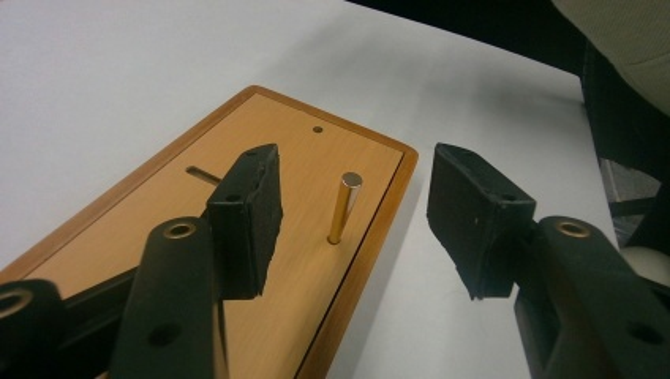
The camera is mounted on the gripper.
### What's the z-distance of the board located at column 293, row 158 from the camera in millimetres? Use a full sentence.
The board located at column 293, row 158 lies at roughly 214 mm from the camera.

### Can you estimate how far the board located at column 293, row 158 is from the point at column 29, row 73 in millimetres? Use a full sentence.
Going straight from the point at column 29, row 73 to the board located at column 293, row 158 covers 200 mm.

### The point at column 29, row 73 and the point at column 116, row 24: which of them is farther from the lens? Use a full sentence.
For the point at column 29, row 73 versus the point at column 116, row 24, the deeper object is the point at column 116, row 24.

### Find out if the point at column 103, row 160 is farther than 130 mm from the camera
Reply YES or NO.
YES

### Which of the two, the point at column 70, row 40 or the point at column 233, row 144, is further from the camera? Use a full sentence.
For the point at column 70, row 40 versus the point at column 233, row 144, the deeper object is the point at column 70, row 40.

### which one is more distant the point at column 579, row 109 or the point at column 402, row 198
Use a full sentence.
Of the point at column 579, row 109 and the point at column 402, row 198, the one farther from the camera is the point at column 579, row 109.

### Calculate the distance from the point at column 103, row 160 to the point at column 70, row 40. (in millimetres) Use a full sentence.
The distance from the point at column 103, row 160 to the point at column 70, row 40 is 157 mm.

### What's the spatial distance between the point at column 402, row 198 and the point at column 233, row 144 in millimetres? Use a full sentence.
The actual distance between the point at column 402, row 198 and the point at column 233, row 144 is close to 109 mm.

